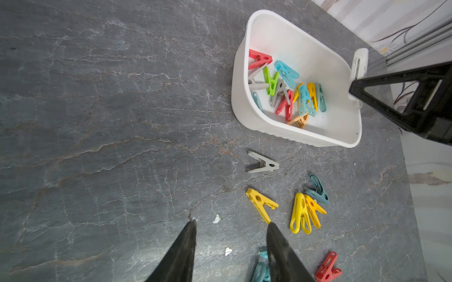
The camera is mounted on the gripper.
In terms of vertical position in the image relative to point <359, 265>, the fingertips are further up.
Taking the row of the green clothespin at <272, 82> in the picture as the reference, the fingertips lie below it.
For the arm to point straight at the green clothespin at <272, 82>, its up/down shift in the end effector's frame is 5 cm up.
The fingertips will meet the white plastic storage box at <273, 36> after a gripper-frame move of 7 cm to the right, 11 cm up and 24 cm forward.
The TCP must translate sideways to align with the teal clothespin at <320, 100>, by 19 cm to the right.
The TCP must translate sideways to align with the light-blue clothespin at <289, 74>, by 11 cm to the right.
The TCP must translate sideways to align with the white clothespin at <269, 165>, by 6 cm to the right.
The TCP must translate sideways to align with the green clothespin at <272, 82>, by 8 cm to the right.
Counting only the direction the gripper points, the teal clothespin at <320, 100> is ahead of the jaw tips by 27 cm.
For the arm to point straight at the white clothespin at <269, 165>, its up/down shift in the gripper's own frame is 6 cm down.
